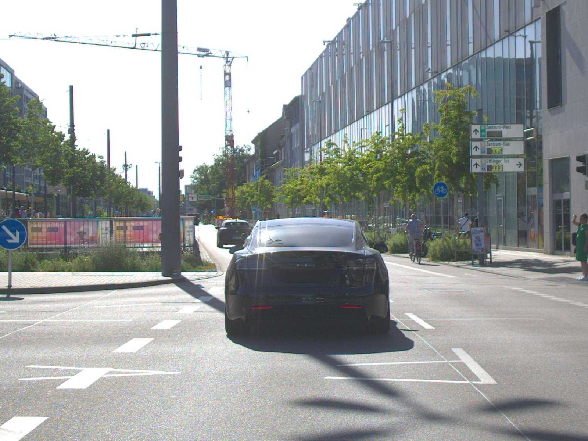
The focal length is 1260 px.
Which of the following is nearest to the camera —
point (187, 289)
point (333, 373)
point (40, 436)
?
point (40, 436)

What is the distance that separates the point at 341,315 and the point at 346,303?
0.17 m

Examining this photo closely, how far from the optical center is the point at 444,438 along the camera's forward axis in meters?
8.32

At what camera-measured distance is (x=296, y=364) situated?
40.3 ft

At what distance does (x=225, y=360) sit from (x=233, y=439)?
447cm

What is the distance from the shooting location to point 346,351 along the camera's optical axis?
13533mm

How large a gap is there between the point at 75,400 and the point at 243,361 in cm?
280

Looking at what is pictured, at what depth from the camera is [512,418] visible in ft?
30.0

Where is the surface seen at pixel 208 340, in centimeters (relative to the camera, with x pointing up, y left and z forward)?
(-141, 101, 1491)

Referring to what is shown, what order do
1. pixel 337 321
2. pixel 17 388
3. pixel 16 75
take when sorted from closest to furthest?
pixel 17 388 → pixel 337 321 → pixel 16 75

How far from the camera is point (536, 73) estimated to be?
5092cm

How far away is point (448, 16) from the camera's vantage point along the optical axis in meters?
68.2

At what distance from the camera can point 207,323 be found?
1744 centimetres

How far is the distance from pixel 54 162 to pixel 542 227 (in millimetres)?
21588

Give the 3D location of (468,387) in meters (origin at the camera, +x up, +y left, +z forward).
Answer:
(-1.40, -1.47, 10.64)

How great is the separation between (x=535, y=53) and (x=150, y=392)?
140 feet

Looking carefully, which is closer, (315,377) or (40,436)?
(40,436)

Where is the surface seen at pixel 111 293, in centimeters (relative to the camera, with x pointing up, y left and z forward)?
(-138, 346, 2391)

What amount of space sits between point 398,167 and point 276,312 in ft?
144

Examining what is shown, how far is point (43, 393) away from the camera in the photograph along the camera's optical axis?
10.5 metres

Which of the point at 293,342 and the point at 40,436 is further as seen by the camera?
the point at 293,342

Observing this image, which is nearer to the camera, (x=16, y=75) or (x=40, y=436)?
(x=40, y=436)

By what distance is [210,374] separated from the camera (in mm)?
11576
